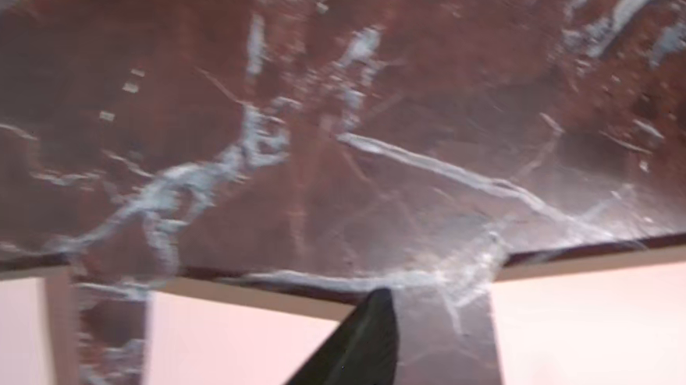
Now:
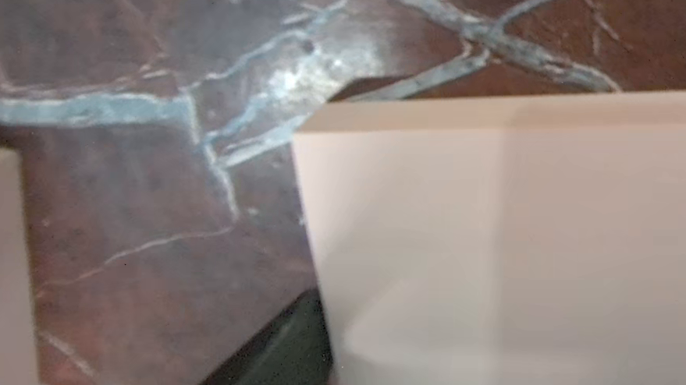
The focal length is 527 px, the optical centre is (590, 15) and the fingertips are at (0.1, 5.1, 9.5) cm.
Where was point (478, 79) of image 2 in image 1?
[576, 248]
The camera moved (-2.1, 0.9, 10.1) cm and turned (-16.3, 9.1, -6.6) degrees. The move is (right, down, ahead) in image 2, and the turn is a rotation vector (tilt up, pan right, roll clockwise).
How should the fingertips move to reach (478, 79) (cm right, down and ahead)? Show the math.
Same point in image 1: (576, 248)
Lens distortion: small
Without the rotation = (576, 248) rotated by (16.3, -9.1, 6.6) degrees = (478, 80)
Parallax in y = 80 - 79 = 1 px, too small to triangulate
Estimated depth: about 9.0 cm
Right of the camera = (x - centre x) * depth / focal length = (478 - 590) * 9.0 / 527 = -1.9 cm
Down from the camera = (y - centre y) * depth / focal length = (79 - 15) * 9.0 / 527 = 1.1 cm
Offset = (right, down, depth) - fingertips = (-1.9, 1.1, 9.0) - (0.1, 5.1, 9.5) = (-2.0, -4.0, -0.5) cm
Between the fingers? no
